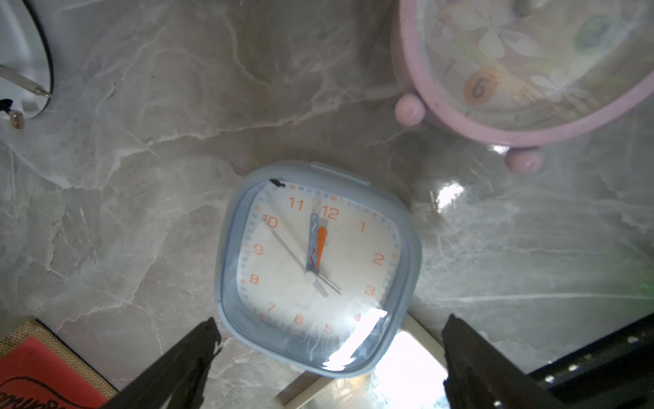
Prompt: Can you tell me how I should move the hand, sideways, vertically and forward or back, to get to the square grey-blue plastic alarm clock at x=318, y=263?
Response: Left: 4 mm, up: 13 mm and forward: 27 mm

